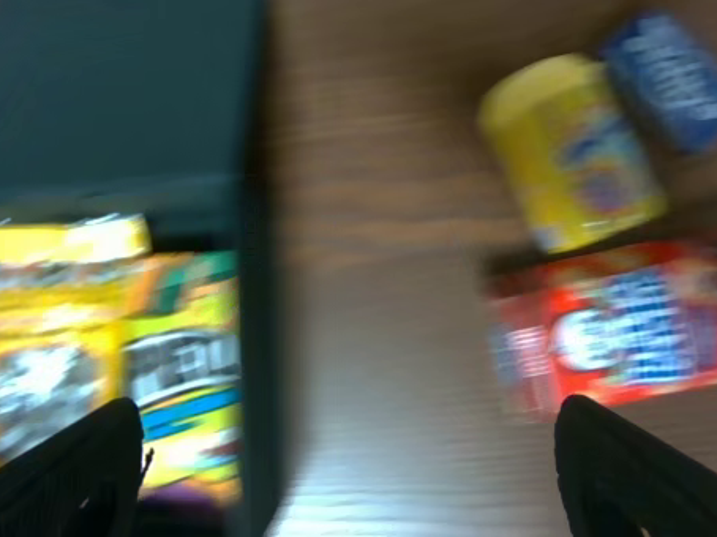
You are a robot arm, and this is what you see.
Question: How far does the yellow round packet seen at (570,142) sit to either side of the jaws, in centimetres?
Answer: Just about 11.1 centimetres right.

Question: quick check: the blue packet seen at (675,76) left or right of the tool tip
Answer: My answer: right.

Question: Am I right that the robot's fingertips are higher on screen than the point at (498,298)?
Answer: No.

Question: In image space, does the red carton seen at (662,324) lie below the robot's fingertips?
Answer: No.

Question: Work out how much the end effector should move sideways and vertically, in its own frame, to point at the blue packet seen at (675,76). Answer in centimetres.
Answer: The alignment correction needed for the blue packet seen at (675,76) in the gripper's frame is 18.0 centimetres right and 4.3 centimetres up.

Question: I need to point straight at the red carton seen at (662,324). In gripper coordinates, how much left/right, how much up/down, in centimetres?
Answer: To center the red carton seen at (662,324) on the tool axis, the gripper moves 15.5 centimetres right and 6.4 centimetres down.

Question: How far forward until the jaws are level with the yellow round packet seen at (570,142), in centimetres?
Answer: 17.8 centimetres from the fingertips.

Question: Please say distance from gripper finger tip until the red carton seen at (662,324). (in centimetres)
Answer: Around 21.8 centimetres to the red carton seen at (662,324).

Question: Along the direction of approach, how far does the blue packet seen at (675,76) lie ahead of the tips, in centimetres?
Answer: Around 21.9 centimetres to go.

